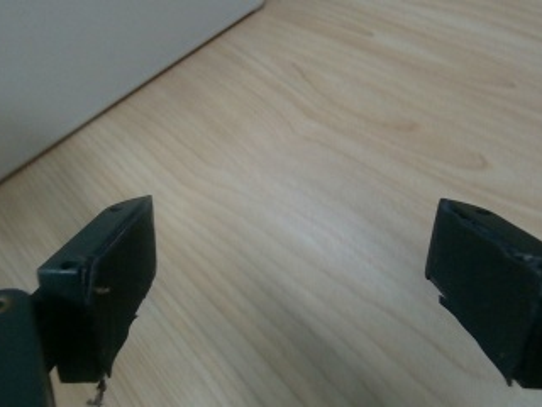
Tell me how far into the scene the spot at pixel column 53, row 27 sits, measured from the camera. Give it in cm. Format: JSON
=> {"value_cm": 20.3}
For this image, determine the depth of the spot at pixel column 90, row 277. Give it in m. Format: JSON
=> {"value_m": 0.065}
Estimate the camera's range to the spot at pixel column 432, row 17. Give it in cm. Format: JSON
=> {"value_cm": 26.9}
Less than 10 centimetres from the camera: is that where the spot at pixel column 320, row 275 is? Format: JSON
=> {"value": false}
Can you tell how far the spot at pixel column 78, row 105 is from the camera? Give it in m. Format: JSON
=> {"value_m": 0.238}
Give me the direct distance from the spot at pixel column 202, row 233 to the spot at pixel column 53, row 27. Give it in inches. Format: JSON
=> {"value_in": 5.7}
